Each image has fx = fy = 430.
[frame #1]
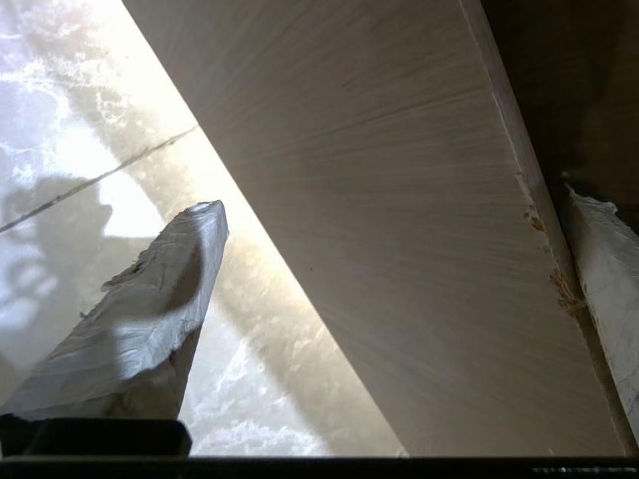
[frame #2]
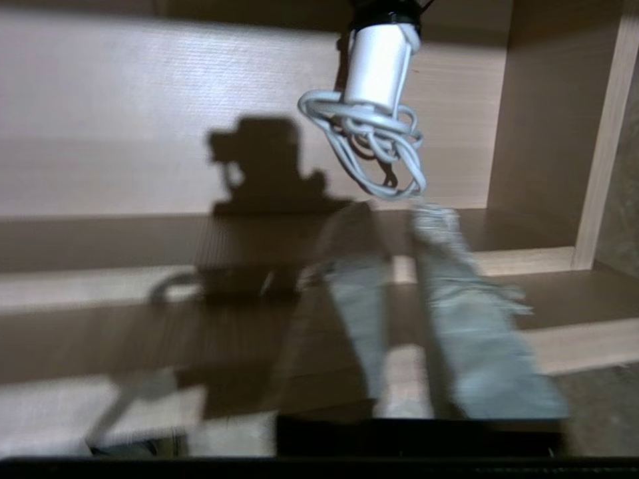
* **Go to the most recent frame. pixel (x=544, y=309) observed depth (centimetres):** 24.2
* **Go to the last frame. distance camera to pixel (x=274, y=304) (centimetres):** 25.2
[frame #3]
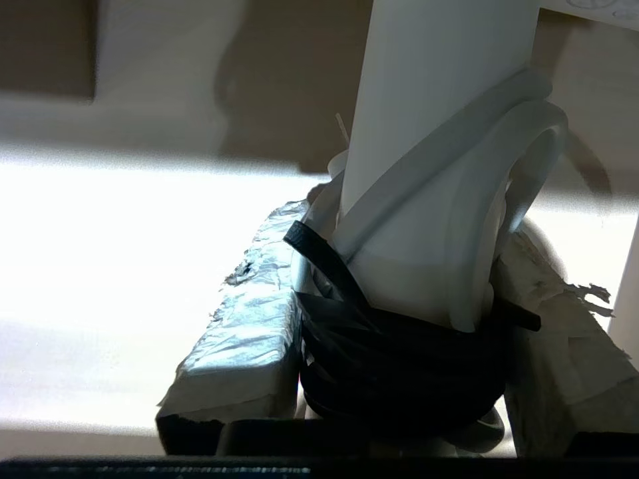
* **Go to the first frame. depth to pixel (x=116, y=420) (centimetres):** 6.9
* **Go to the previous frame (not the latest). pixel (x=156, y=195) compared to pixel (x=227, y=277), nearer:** pixel (x=227, y=277)
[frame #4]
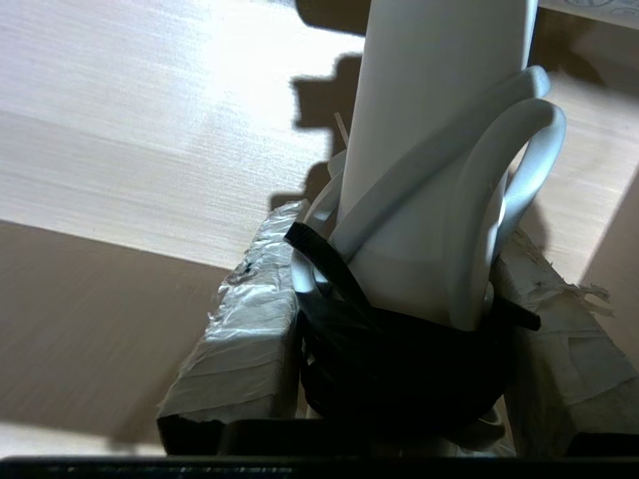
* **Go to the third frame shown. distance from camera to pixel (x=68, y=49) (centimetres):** 17.5
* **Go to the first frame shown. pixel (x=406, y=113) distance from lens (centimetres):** 11.8
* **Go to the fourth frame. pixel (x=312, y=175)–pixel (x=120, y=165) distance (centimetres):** 9.3
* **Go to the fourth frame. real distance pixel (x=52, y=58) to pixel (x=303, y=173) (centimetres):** 12.0
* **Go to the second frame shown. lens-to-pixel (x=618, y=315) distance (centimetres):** 23.5
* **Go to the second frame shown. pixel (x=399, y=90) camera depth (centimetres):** 27.9
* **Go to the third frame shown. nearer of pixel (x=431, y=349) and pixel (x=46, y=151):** pixel (x=431, y=349)
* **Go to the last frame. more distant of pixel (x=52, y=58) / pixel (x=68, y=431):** pixel (x=52, y=58)
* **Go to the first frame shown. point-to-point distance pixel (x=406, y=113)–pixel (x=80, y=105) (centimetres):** 51.1
